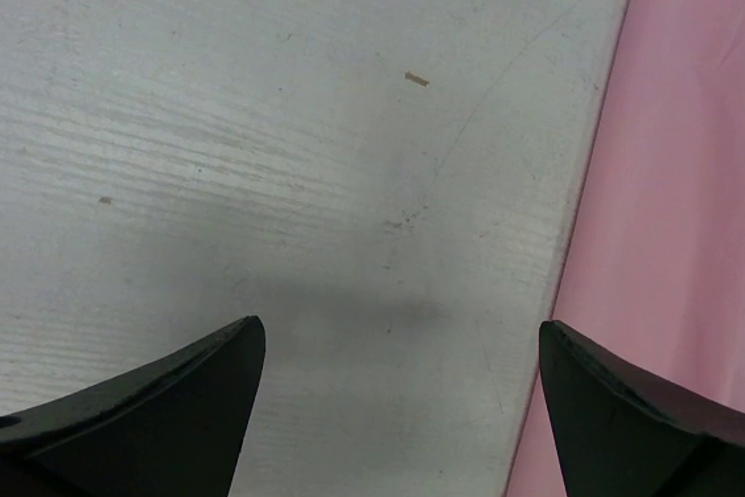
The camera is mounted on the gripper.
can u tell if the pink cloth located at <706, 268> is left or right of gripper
Right
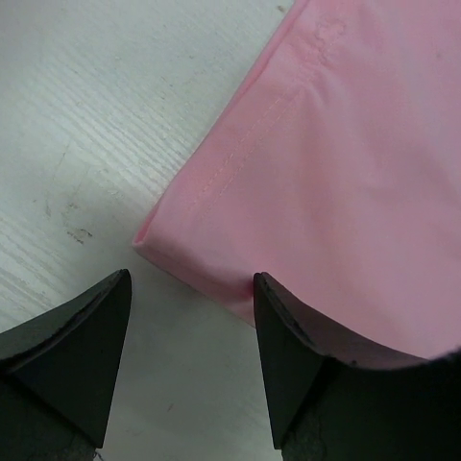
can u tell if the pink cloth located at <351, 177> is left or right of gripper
Right
